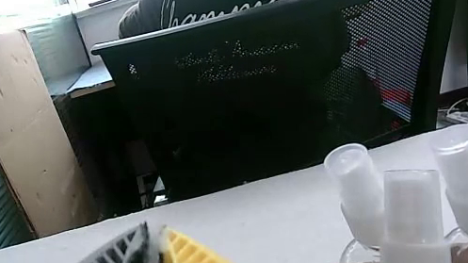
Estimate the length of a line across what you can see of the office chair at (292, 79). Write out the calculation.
Actual size ≈ 45.1 cm
Edge pixels: (135, 125), (449, 35)
Apparent size = √((449 − 135)² + (125 − 35)²) = 327 px
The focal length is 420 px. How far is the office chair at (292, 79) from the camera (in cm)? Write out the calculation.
Depth = focal length × actual size / apparent size = 420 × 45.1 / 327 = 57.9 cm
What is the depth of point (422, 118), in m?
0.651
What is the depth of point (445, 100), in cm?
212.0
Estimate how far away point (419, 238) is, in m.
0.154
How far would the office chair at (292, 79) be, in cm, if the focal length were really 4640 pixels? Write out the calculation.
Depth = focal length × actual size / apparent size = 4640 × 45.1 / 327 = 640.0 cm
